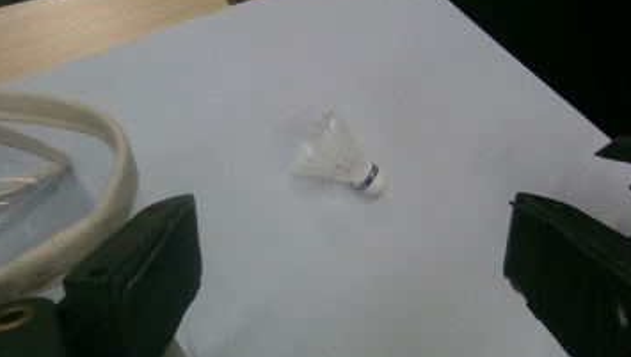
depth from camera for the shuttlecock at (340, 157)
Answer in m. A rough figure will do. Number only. 0.31
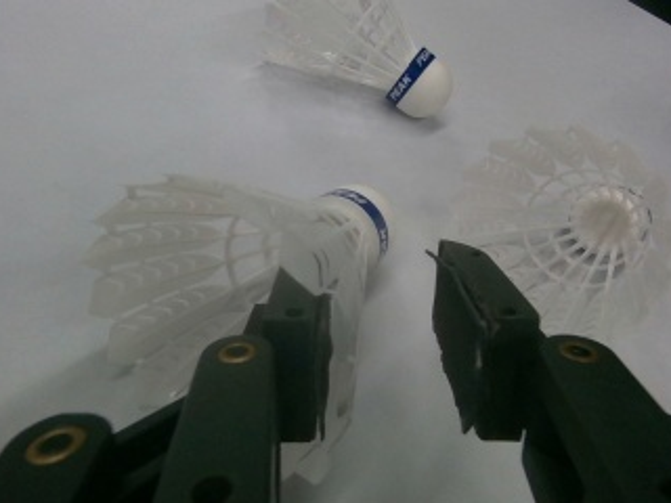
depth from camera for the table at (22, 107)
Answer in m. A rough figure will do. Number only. 0.15
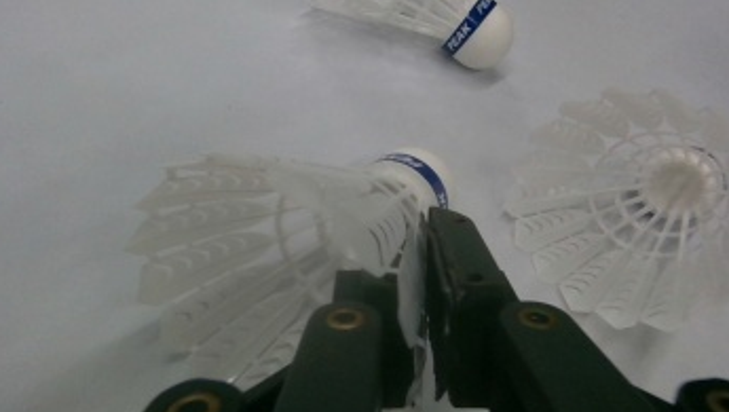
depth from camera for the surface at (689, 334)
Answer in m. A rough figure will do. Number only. 0.14
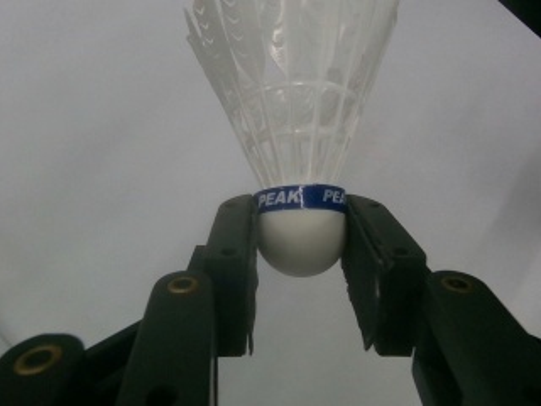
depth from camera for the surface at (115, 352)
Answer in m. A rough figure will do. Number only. 0.07
